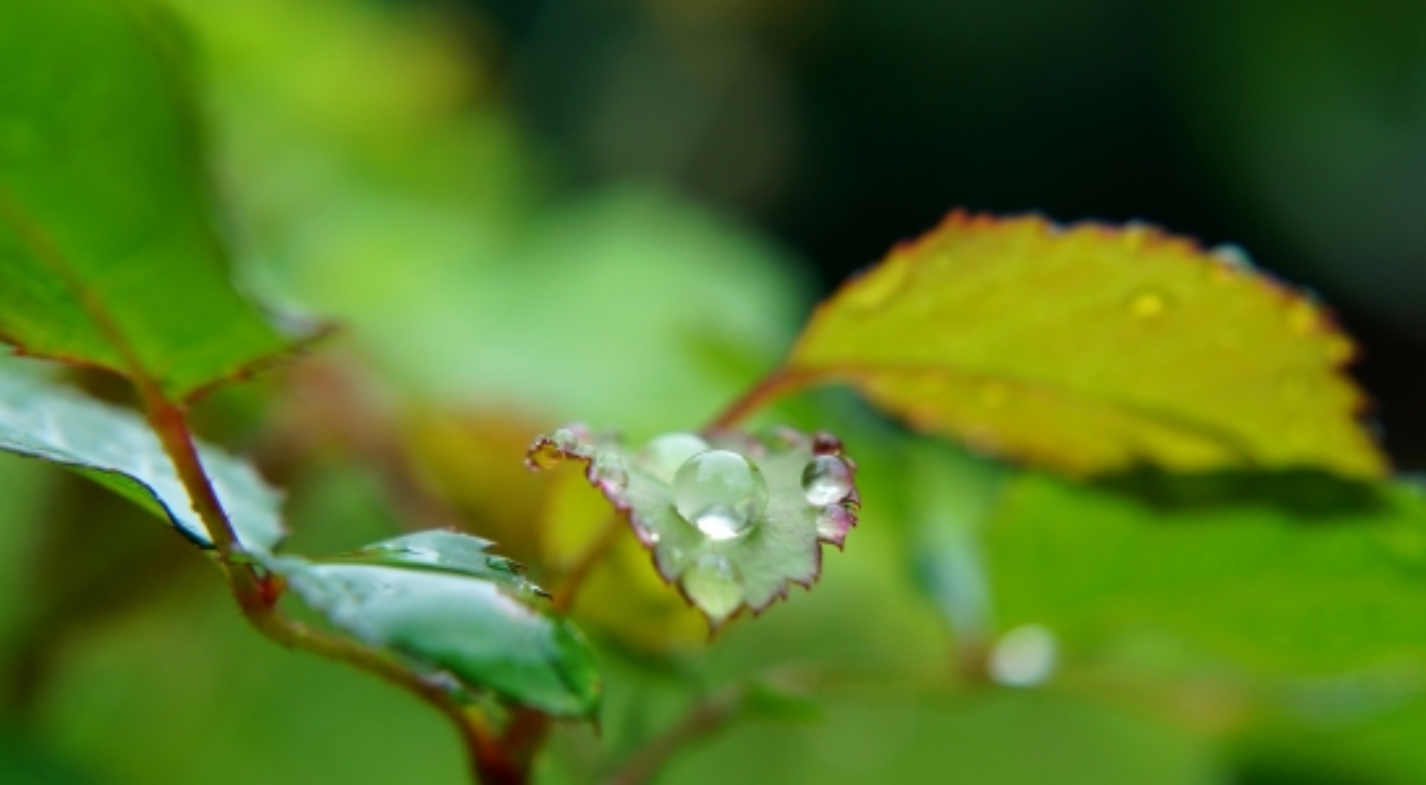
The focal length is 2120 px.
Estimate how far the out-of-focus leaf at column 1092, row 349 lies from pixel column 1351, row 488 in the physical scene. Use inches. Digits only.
0.7
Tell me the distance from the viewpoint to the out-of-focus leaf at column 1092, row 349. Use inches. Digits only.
4.6
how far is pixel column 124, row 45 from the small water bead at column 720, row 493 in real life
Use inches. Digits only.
1.6
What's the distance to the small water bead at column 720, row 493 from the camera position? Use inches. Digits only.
3.6
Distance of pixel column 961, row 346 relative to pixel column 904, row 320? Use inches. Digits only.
0.2
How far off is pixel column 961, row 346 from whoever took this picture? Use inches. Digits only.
4.5
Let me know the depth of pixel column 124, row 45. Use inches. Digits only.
4.2
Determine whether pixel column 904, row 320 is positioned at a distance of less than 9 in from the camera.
Yes.
